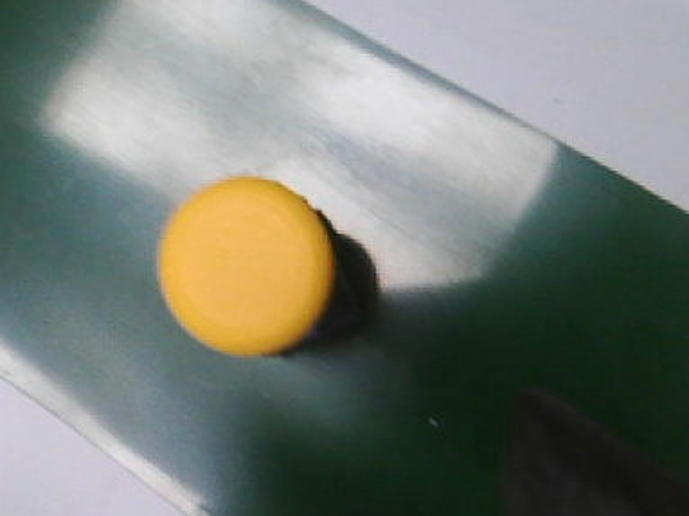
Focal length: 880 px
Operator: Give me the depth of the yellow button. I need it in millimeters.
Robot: 166
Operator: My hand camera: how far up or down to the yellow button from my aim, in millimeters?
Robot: up by 9
